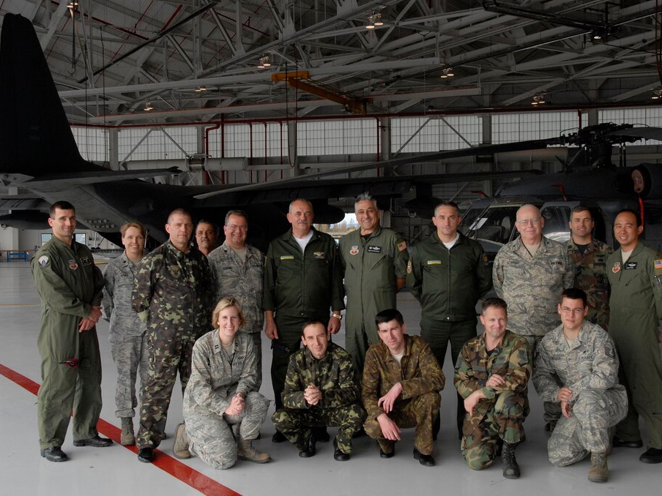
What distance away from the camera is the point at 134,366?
14.2 ft

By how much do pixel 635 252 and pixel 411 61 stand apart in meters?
11.9

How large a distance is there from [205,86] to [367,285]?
14657mm

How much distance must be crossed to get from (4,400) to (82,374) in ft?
5.90

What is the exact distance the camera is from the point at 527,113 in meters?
27.0

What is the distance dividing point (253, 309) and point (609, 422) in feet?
8.19

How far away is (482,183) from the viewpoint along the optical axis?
27.8 metres

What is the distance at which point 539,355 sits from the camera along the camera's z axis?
401 cm

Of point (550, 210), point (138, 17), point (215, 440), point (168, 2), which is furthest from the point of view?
point (138, 17)

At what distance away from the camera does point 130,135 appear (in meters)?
30.8

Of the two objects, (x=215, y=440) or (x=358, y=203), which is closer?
(x=215, y=440)

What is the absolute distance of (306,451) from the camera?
13.3ft

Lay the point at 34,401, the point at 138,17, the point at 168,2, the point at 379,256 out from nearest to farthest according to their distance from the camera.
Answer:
the point at 379,256 → the point at 34,401 → the point at 168,2 → the point at 138,17

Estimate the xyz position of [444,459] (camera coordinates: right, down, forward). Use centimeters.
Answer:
(73, 136, 395)

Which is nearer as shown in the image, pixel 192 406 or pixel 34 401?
pixel 192 406

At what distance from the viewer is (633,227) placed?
4.13m

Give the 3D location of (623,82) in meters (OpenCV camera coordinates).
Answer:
(12.46, -7.06, 25.96)

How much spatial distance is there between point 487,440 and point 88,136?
102 ft

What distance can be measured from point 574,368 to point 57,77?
23.9 m

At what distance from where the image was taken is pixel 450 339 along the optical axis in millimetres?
4450

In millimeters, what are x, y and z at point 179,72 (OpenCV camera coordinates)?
(-6514, -7595, 26853)

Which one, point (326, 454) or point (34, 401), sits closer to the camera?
point (326, 454)

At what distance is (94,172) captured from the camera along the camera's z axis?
31.7 feet
